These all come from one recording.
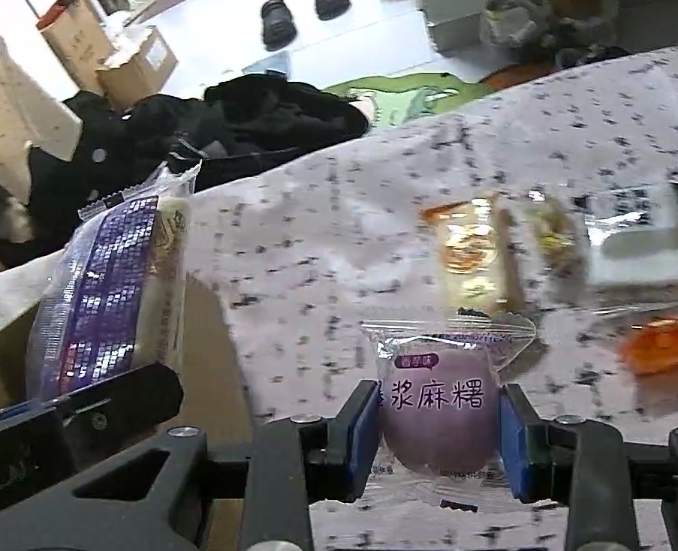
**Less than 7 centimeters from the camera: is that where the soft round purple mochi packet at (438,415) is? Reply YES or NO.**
NO.

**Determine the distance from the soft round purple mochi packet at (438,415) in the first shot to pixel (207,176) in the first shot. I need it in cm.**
My estimate is 93.3 centimeters.

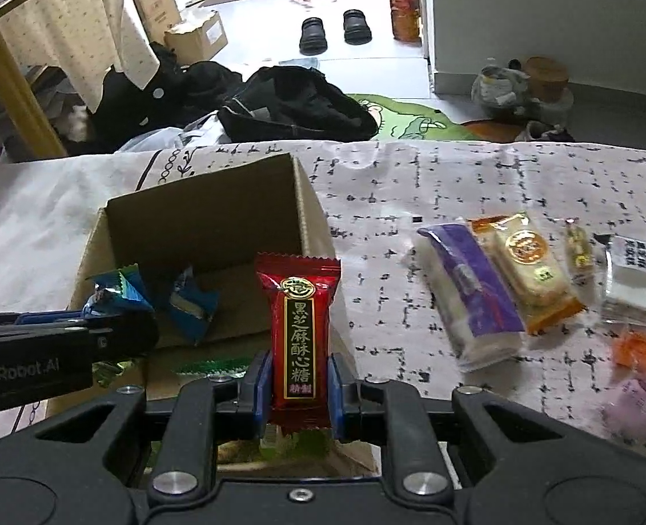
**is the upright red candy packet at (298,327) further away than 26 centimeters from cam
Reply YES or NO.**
NO.

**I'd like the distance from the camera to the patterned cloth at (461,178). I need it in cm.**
That's 37.1 centimeters.

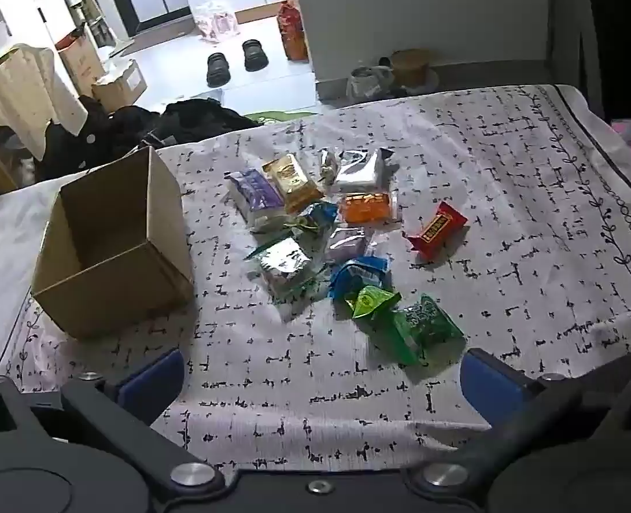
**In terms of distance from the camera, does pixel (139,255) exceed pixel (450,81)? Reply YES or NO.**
NO.

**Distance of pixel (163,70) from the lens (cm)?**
Maybe 216.2 centimeters.

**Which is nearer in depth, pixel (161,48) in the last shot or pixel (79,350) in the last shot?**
I'd say pixel (79,350) in the last shot.

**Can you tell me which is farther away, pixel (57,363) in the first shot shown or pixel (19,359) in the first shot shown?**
It would be pixel (19,359) in the first shot shown.

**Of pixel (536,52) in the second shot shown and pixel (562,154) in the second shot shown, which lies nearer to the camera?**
That's pixel (562,154) in the second shot shown.

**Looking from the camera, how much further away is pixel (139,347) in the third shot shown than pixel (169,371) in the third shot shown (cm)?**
Around 31.4 centimeters, I think.

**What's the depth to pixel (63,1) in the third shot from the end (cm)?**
Roughly 159.3 centimeters from the viewpoint.

